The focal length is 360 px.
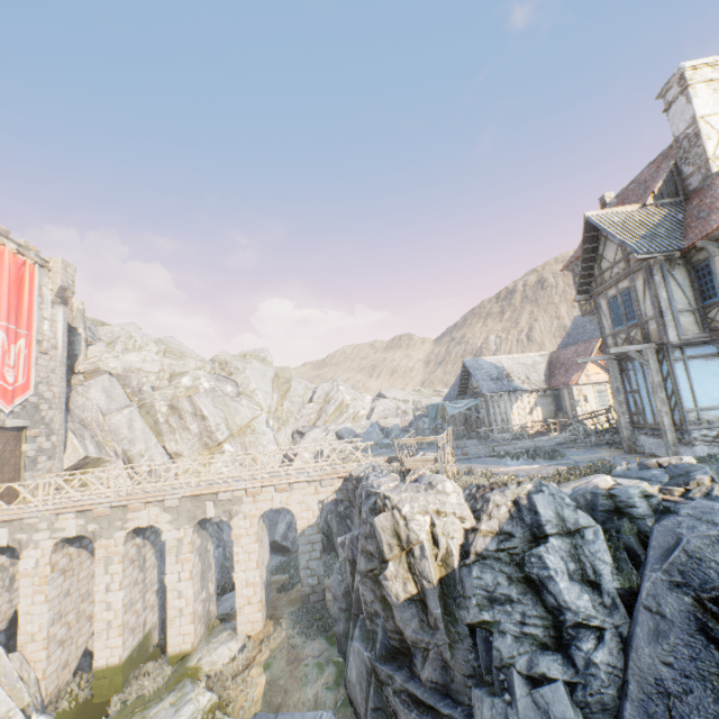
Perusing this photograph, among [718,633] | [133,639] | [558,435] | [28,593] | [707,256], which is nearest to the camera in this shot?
[718,633]

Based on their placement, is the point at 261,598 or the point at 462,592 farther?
the point at 261,598

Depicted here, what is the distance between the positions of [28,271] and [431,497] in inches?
997

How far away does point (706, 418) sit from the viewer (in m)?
12.2

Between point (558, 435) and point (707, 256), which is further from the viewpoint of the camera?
point (558, 435)

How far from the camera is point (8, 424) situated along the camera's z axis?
18641mm

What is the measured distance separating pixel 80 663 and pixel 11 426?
12200 mm

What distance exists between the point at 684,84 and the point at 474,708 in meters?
21.6

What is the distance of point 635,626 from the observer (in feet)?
21.3

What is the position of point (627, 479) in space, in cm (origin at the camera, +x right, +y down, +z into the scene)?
(707, 316, 948)

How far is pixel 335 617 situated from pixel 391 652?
5272 mm

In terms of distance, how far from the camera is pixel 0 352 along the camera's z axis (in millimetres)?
18312

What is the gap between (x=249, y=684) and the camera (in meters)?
13.2

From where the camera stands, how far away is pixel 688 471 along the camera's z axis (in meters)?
8.87

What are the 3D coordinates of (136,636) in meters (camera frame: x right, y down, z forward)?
(-10.56, 13.12, 17.03)

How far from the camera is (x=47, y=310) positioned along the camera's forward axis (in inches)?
877

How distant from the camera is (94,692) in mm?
15391

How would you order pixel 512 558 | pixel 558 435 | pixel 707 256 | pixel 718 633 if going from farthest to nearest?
pixel 558 435 > pixel 707 256 > pixel 512 558 > pixel 718 633

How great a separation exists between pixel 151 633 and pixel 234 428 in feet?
58.7

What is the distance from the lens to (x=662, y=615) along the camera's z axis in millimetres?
6285

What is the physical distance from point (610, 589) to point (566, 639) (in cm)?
138

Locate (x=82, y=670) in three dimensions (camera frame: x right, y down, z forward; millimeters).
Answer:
(-13240, 14851, 17188)

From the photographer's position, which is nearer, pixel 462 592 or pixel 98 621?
pixel 462 592
